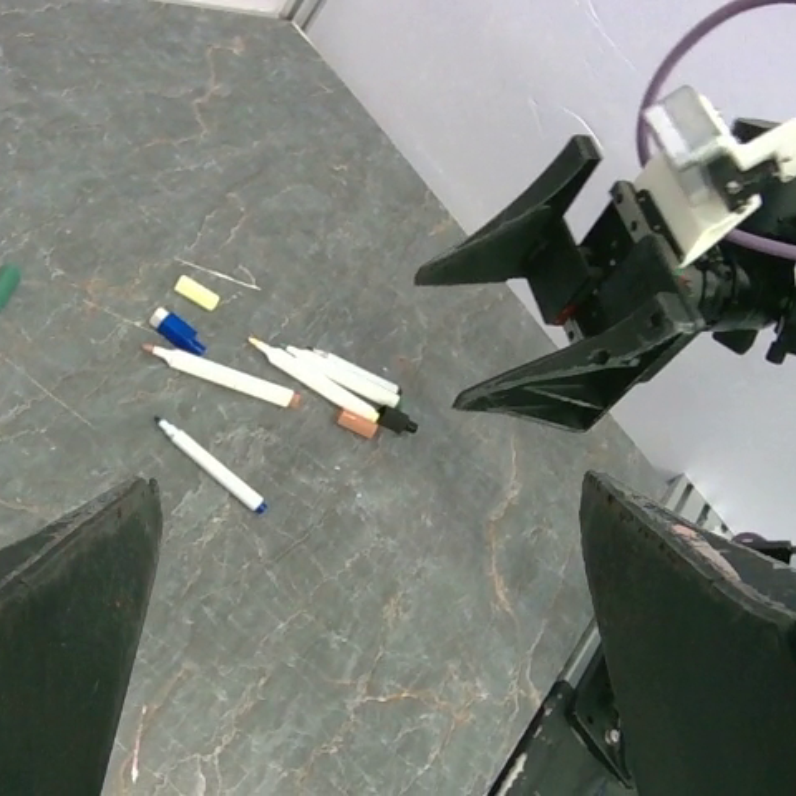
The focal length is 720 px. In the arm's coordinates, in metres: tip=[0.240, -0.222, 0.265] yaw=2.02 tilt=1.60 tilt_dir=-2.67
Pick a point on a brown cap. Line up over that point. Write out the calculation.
Brown cap: pixel (349, 422)
Spot straight below the gripper: (46, 769)
Gap right in the image ≈ 0.142 m
Gap up in the image ≈ 0.253 m
Image right, in the arm's axes = (cos(yaw), sin(yaw)) = (cos(2.02), sin(2.02)) = (-0.434, 0.901)
Image up, in the arm's axes = (-sin(yaw), cos(yaw)) = (-0.901, -0.434)
Move = gap right × image right + gap up × image up = 0.142 × (-0.434, 0.901) + 0.253 × (-0.901, -0.434) = (-0.290, 0.018) m
New position = tip + move = (0.240, -0.222) + (-0.290, 0.018) = (-0.050, -0.204) m
Length of the move = √((-0.290)² + 0.018²) = 0.291 m
Lined up before the move (within 0.02 m)? 0.291 ≥ 0.02, so no
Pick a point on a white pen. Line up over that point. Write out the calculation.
White pen: pixel (218, 471)
Spot straight below the gripper: (46, 769)
Gap right in the image ≈ 0.051 m
Gap up in the image ≈ 0.172 m
Image right, in the arm's axes = (cos(yaw), sin(yaw)) = (cos(2.02), sin(2.02)) = (-0.434, 0.901)
Image up, in the arm's axes = (-sin(yaw), cos(yaw)) = (-0.901, -0.434)
Move = gap right × image right + gap up × image up = 0.051 × (-0.434, 0.901) + 0.172 × (-0.901, -0.434) = (-0.177, -0.029) m
New position = tip + move = (0.240, -0.222) + (-0.177, -0.029) = (0.063, -0.251) m
Length of the move = √((-0.177)² + (-0.029)²) = 0.179 m
Lined up before the move (within 0.02 m)? 0.179 ≥ 0.02, so no
